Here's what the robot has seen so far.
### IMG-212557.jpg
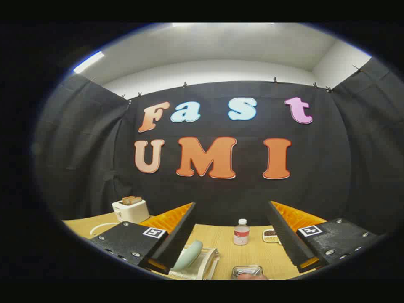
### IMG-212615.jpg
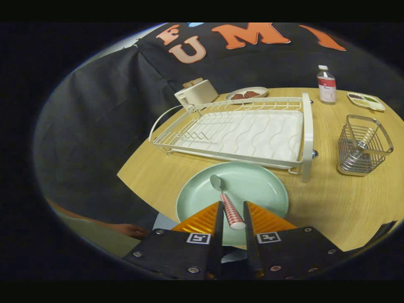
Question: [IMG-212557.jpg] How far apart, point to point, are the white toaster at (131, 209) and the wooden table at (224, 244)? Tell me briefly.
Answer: Roughly 0.50 m.

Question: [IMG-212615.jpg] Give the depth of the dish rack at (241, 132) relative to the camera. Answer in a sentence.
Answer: It's roughly 0.39 m from the lens.

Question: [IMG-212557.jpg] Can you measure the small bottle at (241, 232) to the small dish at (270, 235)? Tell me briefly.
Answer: About 0.21 m apart.

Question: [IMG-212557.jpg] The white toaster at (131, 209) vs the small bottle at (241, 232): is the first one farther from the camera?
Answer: Yes

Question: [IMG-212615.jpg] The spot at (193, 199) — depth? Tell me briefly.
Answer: 0.28 m or so.

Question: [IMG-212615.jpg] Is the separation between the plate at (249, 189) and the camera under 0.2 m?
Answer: No

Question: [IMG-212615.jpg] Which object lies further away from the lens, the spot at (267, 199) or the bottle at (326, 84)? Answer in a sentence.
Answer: The bottle at (326, 84) is further away.

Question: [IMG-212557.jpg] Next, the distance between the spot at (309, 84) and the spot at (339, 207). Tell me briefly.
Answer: Around 1.69 m, point to point.

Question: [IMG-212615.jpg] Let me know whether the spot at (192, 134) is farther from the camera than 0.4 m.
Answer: Yes

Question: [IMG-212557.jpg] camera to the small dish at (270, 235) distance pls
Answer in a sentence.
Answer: I'd estimate 0.47 m.

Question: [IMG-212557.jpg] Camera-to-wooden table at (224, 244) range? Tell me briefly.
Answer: 0.48 m, roughly.

